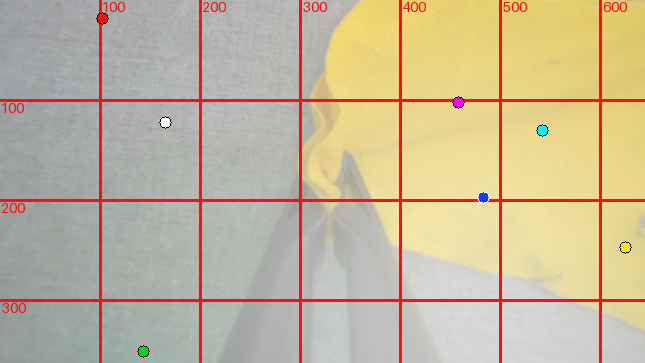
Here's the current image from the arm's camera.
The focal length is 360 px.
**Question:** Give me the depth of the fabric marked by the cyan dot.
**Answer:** approx. 122 mm

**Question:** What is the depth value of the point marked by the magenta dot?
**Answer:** approx. 112 mm

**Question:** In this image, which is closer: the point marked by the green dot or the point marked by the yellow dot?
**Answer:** the point marked by the green dot

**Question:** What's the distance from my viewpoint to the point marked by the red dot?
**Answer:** approx. 106 mm

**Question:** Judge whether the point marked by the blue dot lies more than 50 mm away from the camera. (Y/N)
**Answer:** Y

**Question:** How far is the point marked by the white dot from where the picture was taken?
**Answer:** approx. 104 mm

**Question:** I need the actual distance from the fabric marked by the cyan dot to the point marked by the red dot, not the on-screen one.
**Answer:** approx. 151 mm

